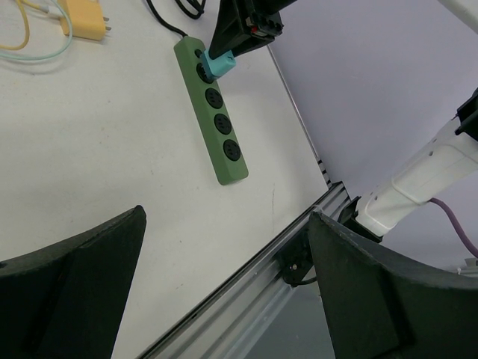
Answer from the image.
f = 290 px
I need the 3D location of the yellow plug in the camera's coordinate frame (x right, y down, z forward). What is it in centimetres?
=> (-18.7, -20.6, 35.4)
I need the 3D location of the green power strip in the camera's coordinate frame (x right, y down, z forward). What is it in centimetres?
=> (-1.8, -3.8, 45.7)
